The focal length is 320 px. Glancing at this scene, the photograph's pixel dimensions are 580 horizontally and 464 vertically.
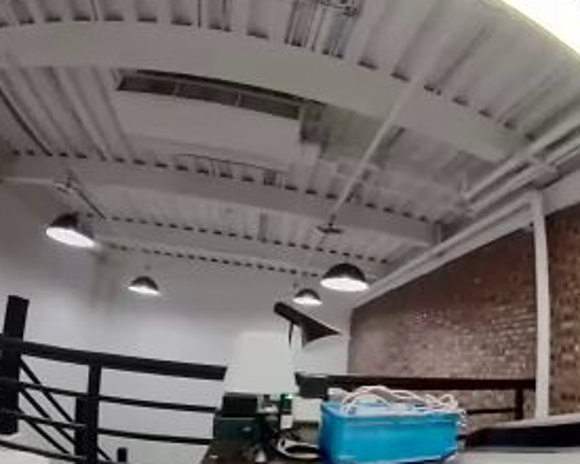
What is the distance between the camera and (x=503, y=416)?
1834mm

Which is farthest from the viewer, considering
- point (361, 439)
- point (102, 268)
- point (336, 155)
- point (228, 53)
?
point (102, 268)

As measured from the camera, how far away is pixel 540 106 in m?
1.88

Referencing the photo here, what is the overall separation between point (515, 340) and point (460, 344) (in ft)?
2.40

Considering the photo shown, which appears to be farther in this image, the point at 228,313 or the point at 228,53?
the point at 228,313

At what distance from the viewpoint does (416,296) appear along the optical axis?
3879mm

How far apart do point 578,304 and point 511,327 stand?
69.1cm

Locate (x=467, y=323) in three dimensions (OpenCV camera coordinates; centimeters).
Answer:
(176.8, 87.2, 276.8)

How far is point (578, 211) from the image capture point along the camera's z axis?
5.908ft

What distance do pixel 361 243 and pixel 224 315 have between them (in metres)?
2.51

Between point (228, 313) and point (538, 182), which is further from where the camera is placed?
point (228, 313)

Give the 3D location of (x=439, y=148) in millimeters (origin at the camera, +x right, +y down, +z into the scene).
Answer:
(1255, -780, 2627)

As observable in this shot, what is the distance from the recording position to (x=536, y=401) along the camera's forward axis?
1.57 m

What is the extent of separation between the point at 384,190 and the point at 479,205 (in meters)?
1.05

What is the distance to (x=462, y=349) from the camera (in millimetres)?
2711

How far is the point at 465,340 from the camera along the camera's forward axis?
106.76 inches

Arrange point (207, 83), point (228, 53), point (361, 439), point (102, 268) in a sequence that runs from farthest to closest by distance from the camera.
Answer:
point (102, 268) → point (207, 83) → point (228, 53) → point (361, 439)

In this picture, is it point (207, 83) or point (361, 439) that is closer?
point (361, 439)

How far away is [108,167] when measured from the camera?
3515 millimetres

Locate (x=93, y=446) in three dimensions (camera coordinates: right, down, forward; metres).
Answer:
(-1.101, 1.022, 1.373)

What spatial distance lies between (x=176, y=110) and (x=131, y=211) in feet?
9.01

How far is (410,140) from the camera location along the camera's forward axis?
263.7 cm

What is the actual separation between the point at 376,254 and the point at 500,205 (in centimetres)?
248.4
